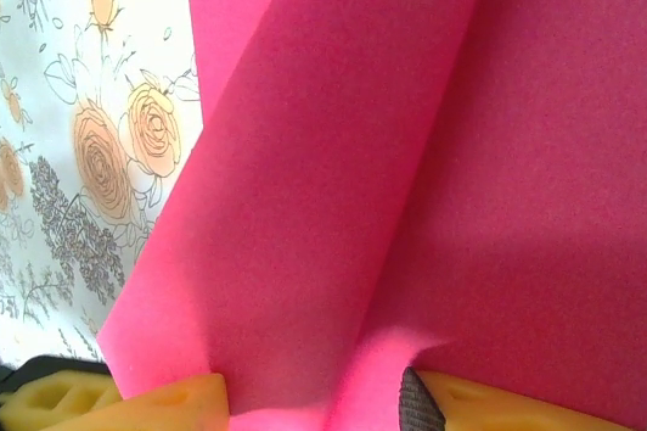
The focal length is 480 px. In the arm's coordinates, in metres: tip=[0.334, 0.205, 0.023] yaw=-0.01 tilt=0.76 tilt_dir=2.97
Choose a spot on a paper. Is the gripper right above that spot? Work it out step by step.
Paper: at (541, 251)
Spot straight below the gripper: (319, 392)
Offset right in the picture ≈ 0.034 m
Offset up in the picture ≈ 0.035 m
Picture right, in the arm's axes = (cos(yaw), sin(yaw)) = (cos(-0.01), sin(-0.01)) = (1.000, -0.010)
Picture up, in the arm's axes = (-sin(yaw), cos(yaw)) = (0.010, 1.000)
Move = offset right × picture right + offset up × picture up = 0.034 × (1.000, -0.010) + 0.035 × (0.010, 1.000) = (0.034, 0.035) m
Goal = tip + move = (0.334, 0.205) + (0.034, 0.035) = (0.368, 0.240) m
Length of the move = √(0.034² + 0.035²) = 0.049 m
Lined up (within 0.02 m)? 0.049 ≥ 0.02, so no
